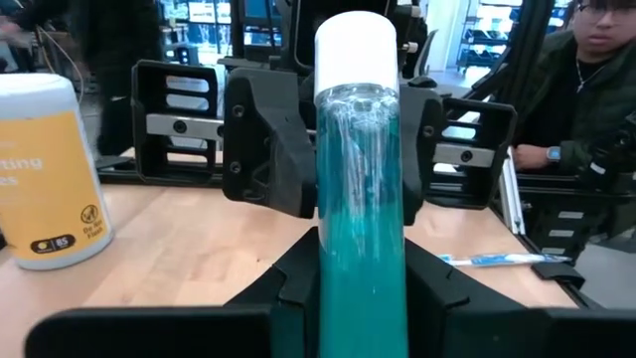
1. camera to point x=252, y=86 distance pls
[A] 8.5 centimetres
[B] 13.0 centimetres
B
2. What's the depth to point x=495, y=121?
[A] 8.5 centimetres
[B] 62.6 centimetres
[C] 32.2 centimetres
[D] 16.5 centimetres
D
3. In three-dimensional space, how far apart are point x=252, y=86 and point x=495, y=121?
[A] 12.3 centimetres
[B] 3.0 centimetres
[C] 6.1 centimetres
A
4. Is point x=508, y=250 at less than 79 centimetres from the camera?
[A] No
[B] Yes
B
5. How far is point x=232, y=161 from me, looking through this camera?
[A] 14.2 centimetres
[B] 7.3 centimetres
A
6. Length of the straight line joining point x=508, y=250 and point x=232, y=161?
[A] 46.4 centimetres
[B] 28.8 centimetres
[C] 74.7 centimetres
[D] 17.9 centimetres
A
7. Looking at this photo, would you say point x=583, y=184 is nearer to the camera than point x=337, y=210?
[A] Yes
[B] No
B
